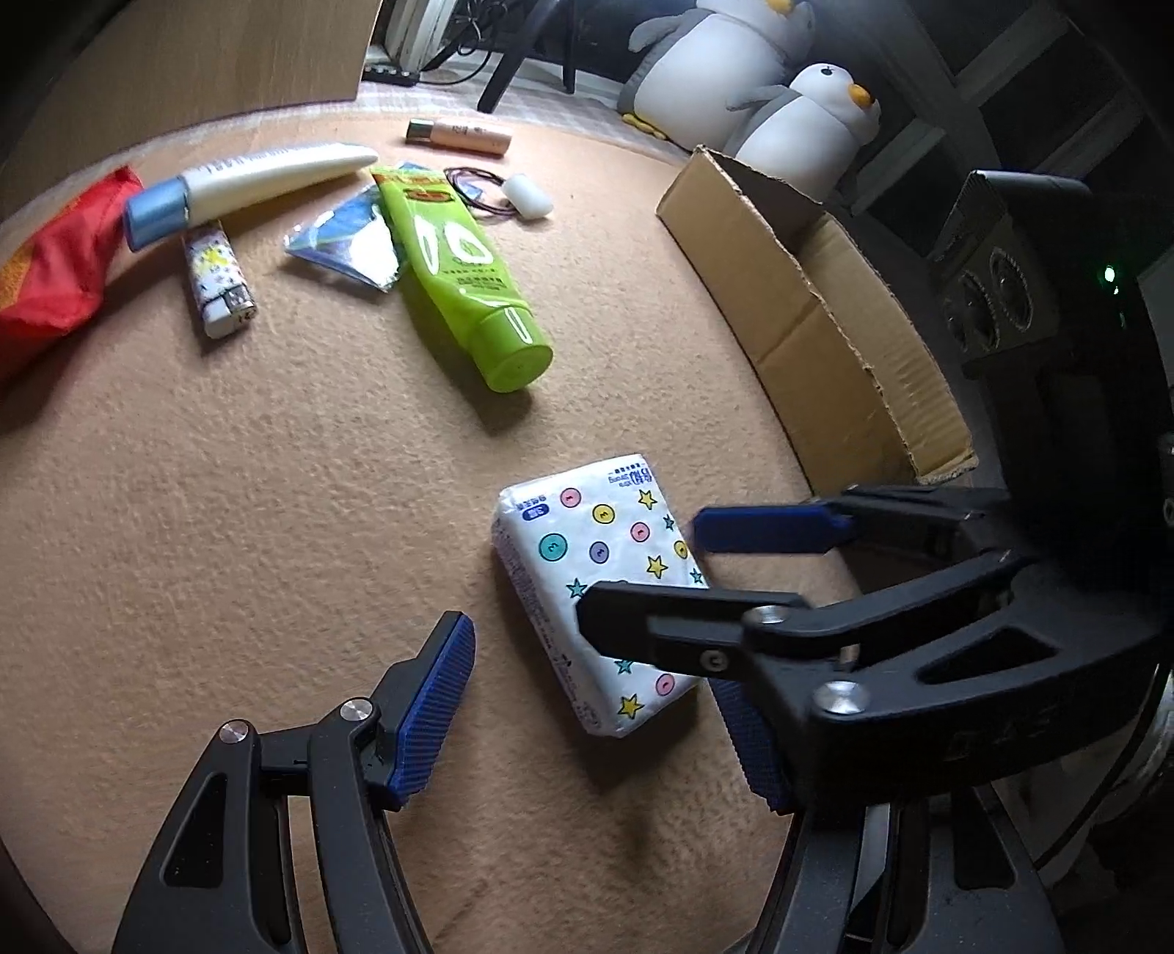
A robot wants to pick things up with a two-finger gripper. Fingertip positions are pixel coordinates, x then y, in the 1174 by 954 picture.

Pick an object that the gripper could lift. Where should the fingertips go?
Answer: [[484, 205], [558, 202]]

